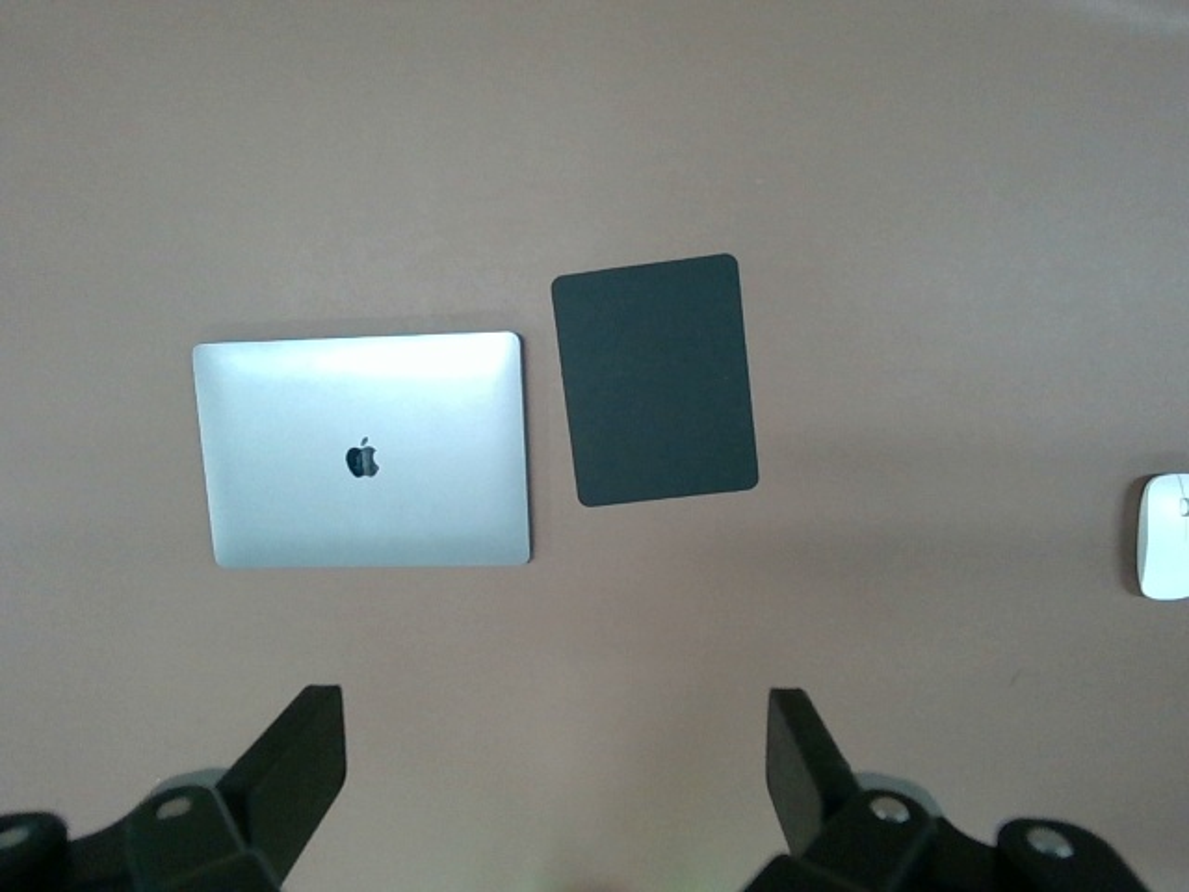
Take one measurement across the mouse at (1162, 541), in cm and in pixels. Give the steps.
Actual span ≈ 11.3 cm
Endpoints: (1162, 474), (1162, 599)
Apparent span = 599 - 474 = 125 px
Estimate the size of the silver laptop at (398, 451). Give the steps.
Actual span ≈ 30.6 cm
Endpoints: (202, 459), (524, 447)
Apparent span = √((524 - 202)² + (459 - 447)²) = 322 px
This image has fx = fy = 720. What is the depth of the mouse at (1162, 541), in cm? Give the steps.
Distance = focal length · actual span / apparent span = 720 · 11.3 / 125 = 65.1 cm
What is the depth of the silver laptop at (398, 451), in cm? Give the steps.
Distance = focal length · actual span / apparent span = 720 · 30.6 / 322 = 68.4 cm
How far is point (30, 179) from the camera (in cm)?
65.1
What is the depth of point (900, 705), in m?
0.669
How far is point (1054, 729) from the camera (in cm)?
66.4
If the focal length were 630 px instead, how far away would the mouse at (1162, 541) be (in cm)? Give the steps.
Distance = focal length · actual span / apparent span = 630 · 11.3 / 125 = 57.0 cm
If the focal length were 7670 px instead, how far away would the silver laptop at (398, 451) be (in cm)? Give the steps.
Distance = focal length · actual span / apparent span = 7670 · 30.6 / 322 = 728.9 cm
